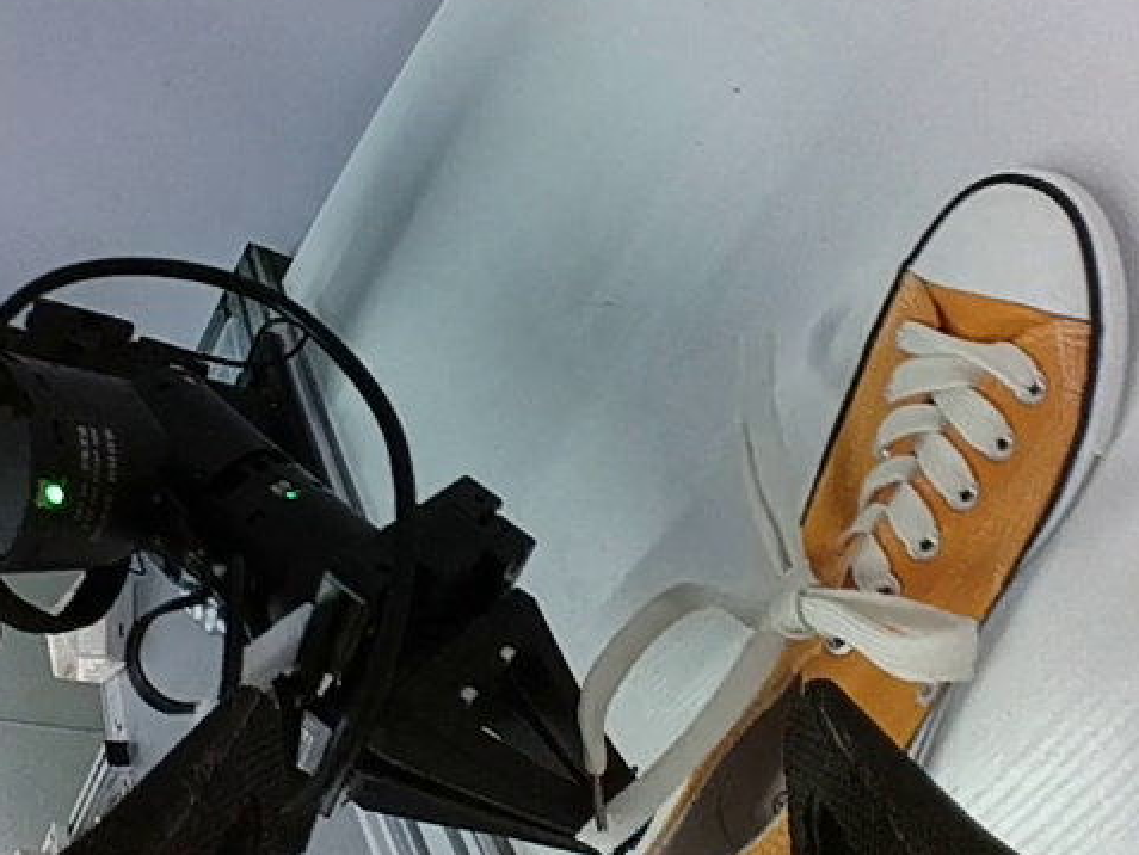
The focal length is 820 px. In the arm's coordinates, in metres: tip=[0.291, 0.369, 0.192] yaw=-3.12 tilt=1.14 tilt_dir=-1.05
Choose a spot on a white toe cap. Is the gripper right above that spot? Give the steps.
White toe cap: pixel (1006, 242)
Going straight down, the gripper lands at: (895, 681)
Error right in the image ≈ 0.040 m
Error up in the image ≈ 0.113 m
Image right, in the arm's axes = (cos(yaw), sin(yaw)) = (cos(-3.12), sin(-3.12)) = (-1.000, -0.022)
Image up, in the arm's axes = (-sin(yaw), cos(yaw)) = (0.022, -1.000)
Move = error right × image right + error up × image up = 0.040 × (-1.000, -0.022) + 0.113 × (0.022, -1.000) = (-0.038, -0.114) m
New position = tip + move = (0.291, 0.369) + (-0.038, -0.114) = (0.253, 0.255) m
Distance to move = √((-0.038)² + (-0.114)²) = 0.120 m
Lined up (within 0.02 m)? 0.120 ≥ 0.02, so no
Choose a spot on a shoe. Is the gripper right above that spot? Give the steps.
Shoe: pixel (973, 428)
Going straight down, the gripper lands at: (895, 681)
Error right in the image ≈ 0.019 m
Error up in the image ≈ 0.063 m
Image right, in the arm's axes = (cos(yaw), sin(yaw)) = (cos(-3.12), sin(-3.12)) = (-1.000, -0.022)
Image up, in the arm's axes = (-sin(yaw), cos(yaw)) = (0.022, -1.000)
Move = error right × image right + error up × image up = 0.019 × (-1.000, -0.022) + 0.063 × (0.022, -1.000) = (-0.018, -0.063) m
New position = tip + move = (0.291, 0.369) + (-0.018, -0.063) = (0.273, 0.306) m
Distance to move = √((-0.018)² + (-0.063)²) = 0.066 m
Lined up (within 0.02 m)? 0.066 ≥ 0.02, so no
